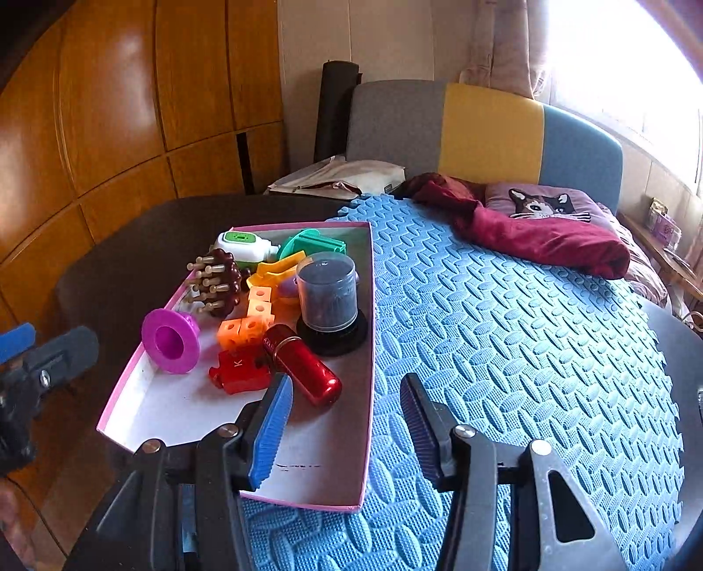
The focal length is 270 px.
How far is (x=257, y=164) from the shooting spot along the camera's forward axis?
115.9 cm

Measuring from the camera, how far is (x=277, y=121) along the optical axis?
1.185 m

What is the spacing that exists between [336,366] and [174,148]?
3.461 feet

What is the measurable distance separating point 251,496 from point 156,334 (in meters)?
0.151

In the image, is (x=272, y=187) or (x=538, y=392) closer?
(x=538, y=392)

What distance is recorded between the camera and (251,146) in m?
1.085

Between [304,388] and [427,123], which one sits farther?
[427,123]

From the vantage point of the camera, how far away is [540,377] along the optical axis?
7.13 inches

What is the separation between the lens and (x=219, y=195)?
65.0 centimetres

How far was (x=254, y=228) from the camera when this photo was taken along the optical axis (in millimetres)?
333

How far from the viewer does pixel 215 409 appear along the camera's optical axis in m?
0.171

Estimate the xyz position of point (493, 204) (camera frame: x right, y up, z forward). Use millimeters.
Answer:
(446, 308, 685)

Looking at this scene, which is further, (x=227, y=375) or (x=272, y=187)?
(x=272, y=187)

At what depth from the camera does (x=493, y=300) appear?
256 millimetres

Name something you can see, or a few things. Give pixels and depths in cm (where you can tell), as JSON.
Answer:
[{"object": "clear canister", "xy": [326, 292]}, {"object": "red cylinder", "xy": [303, 371], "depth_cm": 17.1}, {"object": "pink-rimmed tray", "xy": [368, 352]}]

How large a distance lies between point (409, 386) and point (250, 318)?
148 mm

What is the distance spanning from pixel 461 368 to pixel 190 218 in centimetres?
63.4

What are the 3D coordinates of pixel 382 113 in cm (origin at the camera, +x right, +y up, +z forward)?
(14.0, 75.0, 84.4)
